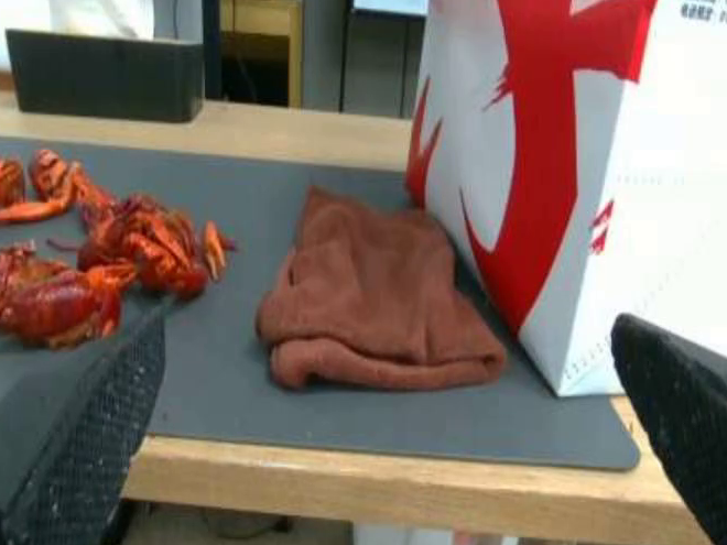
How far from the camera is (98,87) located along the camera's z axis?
723mm

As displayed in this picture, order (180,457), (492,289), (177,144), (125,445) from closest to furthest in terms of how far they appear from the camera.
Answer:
(125,445) → (180,457) → (492,289) → (177,144)

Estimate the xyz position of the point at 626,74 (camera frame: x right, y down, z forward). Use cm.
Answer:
(12.1, -6.9, 25.7)

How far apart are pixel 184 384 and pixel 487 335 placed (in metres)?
0.171

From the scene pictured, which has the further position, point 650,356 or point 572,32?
point 572,32

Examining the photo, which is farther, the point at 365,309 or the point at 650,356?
the point at 365,309

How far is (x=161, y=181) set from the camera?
21.29 inches

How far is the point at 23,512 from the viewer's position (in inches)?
2.46

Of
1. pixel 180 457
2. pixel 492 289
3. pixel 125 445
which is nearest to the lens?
pixel 125 445

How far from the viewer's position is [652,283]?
30.1 cm

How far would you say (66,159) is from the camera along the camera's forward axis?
571 millimetres

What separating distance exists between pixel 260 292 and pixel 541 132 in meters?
0.195

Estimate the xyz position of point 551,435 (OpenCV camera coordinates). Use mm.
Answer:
(98, 65, 284)

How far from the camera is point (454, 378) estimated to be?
0.304m

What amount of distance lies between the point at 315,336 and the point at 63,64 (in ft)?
1.980

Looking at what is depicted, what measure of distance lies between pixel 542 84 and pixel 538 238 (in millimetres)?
65

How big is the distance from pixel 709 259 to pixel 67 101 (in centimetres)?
74.7

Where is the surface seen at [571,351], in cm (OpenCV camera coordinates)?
(11.5, 3.4, 30.2)

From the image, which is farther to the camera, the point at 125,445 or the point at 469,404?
the point at 469,404

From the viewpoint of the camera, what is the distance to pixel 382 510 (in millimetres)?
255

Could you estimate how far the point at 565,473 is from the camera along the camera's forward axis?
0.266 metres

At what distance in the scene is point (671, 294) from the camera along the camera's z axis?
308mm
